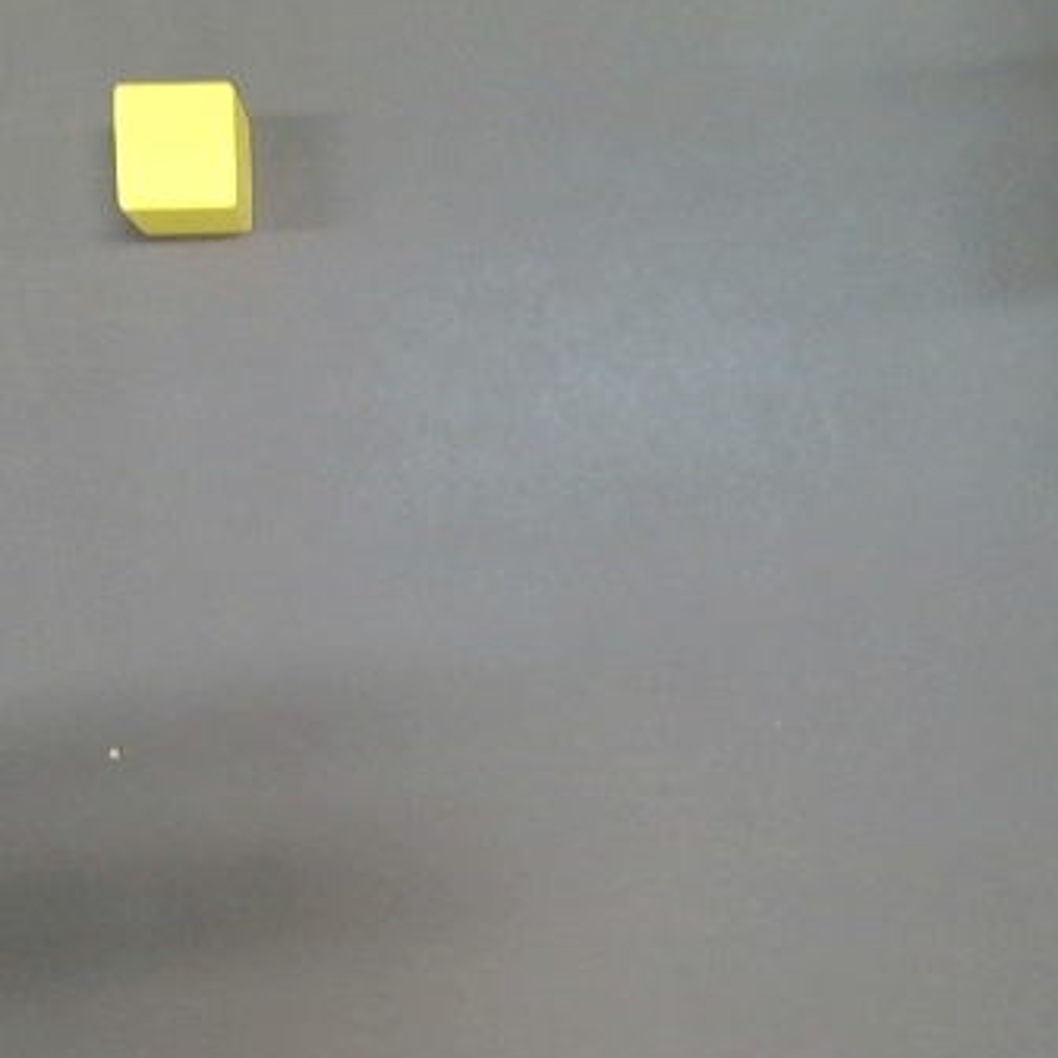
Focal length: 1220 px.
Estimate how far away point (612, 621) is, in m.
0.558
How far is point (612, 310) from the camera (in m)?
0.540
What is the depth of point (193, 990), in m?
0.584
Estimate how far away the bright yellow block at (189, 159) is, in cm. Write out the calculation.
Physical size ≈ 5.3 cm
Opposite edges: (118, 159), (250, 159)
Apparent size = 250 - 118 = 132 px
Distance from the camera = focal length × physical size / apparent size = 1220 × 5.3 / 132 = 49.0 cm
